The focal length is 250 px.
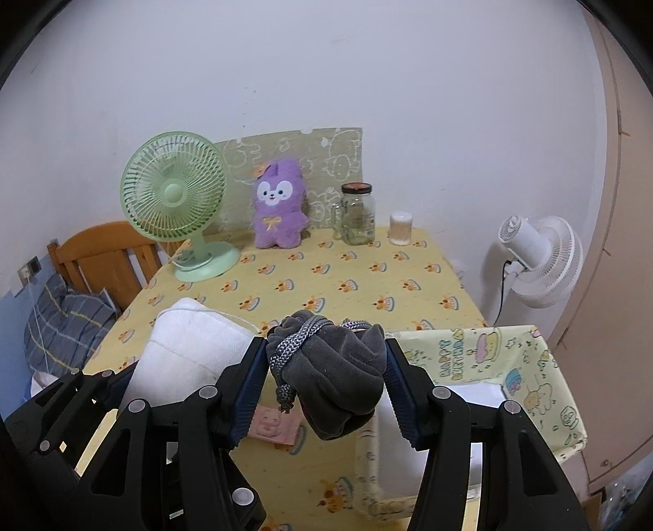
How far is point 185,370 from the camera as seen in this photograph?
0.103 meters

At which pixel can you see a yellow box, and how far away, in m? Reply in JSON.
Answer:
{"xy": [529, 367], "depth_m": 0.188}

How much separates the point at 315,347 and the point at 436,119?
0.676m

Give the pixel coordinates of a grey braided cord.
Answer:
[293,346]

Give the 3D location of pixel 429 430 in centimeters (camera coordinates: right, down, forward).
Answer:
(3.2, 4.7, 6.3)

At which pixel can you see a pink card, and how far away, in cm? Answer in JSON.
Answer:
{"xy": [274, 422], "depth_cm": 23.6}

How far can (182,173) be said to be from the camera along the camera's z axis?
36.5 centimetres

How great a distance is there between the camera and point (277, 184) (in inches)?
22.19

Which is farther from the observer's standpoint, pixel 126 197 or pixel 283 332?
pixel 126 197

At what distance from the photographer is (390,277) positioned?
469 mm

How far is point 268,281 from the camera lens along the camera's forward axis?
0.487m

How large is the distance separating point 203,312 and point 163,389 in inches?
1.92

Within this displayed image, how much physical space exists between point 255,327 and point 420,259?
14.53 inches

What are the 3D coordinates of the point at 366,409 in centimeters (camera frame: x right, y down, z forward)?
(1.6, 5.0, 8.8)

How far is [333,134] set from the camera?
557mm

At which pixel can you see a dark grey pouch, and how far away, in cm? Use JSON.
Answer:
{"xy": [334, 380], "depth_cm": 9.1}

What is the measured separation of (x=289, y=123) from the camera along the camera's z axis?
541mm

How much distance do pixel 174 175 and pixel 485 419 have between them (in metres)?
0.493

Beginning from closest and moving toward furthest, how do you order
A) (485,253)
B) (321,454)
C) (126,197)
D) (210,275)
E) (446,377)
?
(321,454)
(446,377)
(126,197)
(210,275)
(485,253)

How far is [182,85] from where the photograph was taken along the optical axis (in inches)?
17.72
